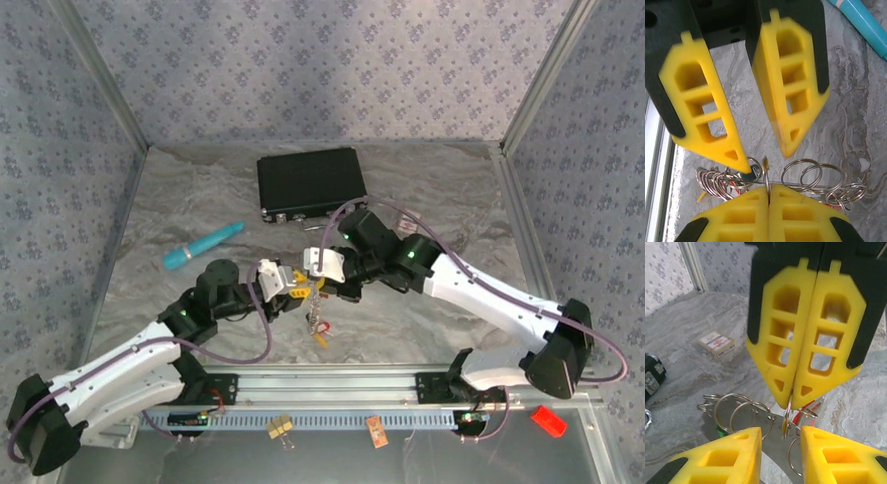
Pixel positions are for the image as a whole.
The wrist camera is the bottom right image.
Q1. From the tips of the fingers, how far forward along the approach axis is the small red-and-white card at 716,344? A rough figure will do.
A1. Close to 15 inches.

Q2. What's the horizontal offset of the small red-and-white card at 716,344 from the tool tip in this view? A rough figure will do.
A2. Probably 6 inches left.

